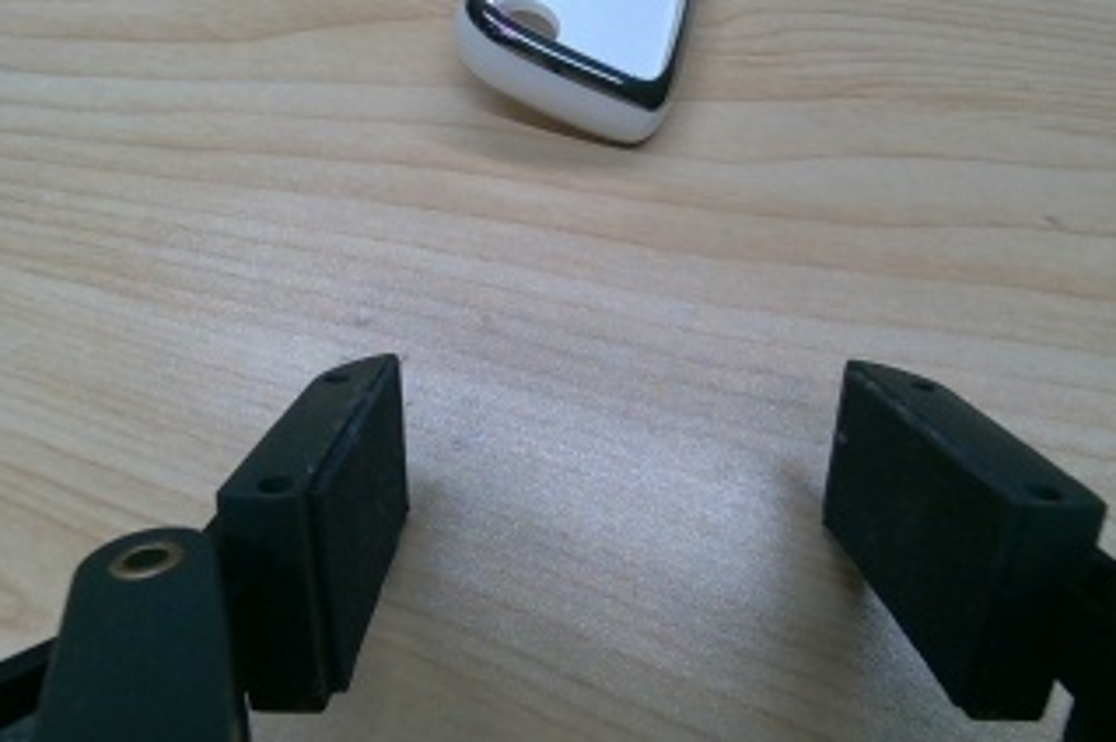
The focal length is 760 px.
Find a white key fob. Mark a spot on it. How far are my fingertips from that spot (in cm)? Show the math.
Where the fingertips would meet: pixel (615, 432), depth ≈ 11.2 cm
White key fob: pixel (568, 29), depth ≈ 13.2 cm
Forward = object depth - fingertip depth = 13.2 - 11.2 = 2.0 cm
Right of the fingertips ≈ -0.6 cm
Down from the fingertips ≈ -6.9 cm
Distance = √(forward² + right² + down²) = √(2.0² + (-0.6)² + (-6.9)²) = 7.2 cm
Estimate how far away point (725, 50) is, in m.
0.156
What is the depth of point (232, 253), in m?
0.130
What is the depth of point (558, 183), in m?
0.138
